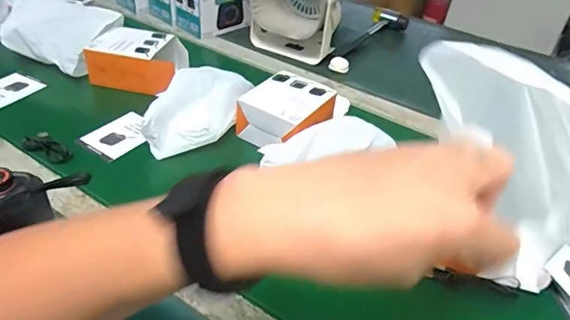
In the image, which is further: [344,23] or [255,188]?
[344,23]

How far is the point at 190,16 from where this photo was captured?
903mm

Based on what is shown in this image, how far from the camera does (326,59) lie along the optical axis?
83.9 cm

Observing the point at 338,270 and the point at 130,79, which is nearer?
the point at 338,270

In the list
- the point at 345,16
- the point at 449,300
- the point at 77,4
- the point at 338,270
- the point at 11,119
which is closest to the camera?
the point at 338,270

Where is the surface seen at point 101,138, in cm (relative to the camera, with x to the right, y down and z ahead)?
(-26.0, -3.0, 62.8)

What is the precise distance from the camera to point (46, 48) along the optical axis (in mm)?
717

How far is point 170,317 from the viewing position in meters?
0.376

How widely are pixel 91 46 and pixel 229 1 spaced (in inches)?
12.02

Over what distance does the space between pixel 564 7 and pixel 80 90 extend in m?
2.337

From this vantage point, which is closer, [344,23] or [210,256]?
[210,256]

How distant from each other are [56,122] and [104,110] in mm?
77

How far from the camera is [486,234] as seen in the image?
0.627 feet

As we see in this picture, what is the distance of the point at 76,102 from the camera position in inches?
28.95

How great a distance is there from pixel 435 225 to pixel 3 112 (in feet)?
2.331

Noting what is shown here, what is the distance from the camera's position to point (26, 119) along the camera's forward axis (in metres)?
0.710

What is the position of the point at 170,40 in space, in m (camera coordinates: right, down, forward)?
(-0.191, -0.199, 0.742)

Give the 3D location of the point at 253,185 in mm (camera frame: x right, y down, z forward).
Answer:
(-15, 12, 213)

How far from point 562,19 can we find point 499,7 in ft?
1.030

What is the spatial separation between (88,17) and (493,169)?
75.0cm

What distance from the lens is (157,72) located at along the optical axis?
0.698 meters

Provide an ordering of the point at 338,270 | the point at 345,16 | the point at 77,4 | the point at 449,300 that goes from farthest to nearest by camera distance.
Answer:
1. the point at 345,16
2. the point at 77,4
3. the point at 449,300
4. the point at 338,270

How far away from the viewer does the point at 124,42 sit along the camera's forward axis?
72.8cm
